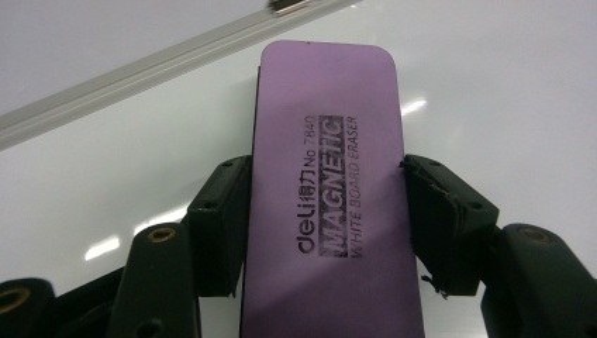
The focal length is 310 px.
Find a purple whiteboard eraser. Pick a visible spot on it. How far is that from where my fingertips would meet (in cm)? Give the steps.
Where the fingertips would meet: pixel (324, 189), depth ≈ 11.4 cm
Purple whiteboard eraser: pixel (332, 283), depth ≈ 7.9 cm
Ahead = object depth - fingertip depth = 7.9 - 11.4 = -3.5 cm
Right of the fingertips ≈ -0.1 cm
Down from the fingertips ≈ 2.2 cm
Distance = sqrt(ahead^2 + right^2 + down^2) = sqrt((-3.5)^2 + (-0.1)^2 + 2.2^2) = 4.1 cm
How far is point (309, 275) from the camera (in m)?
0.08
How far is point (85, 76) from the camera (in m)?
0.16
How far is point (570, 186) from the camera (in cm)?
12.6
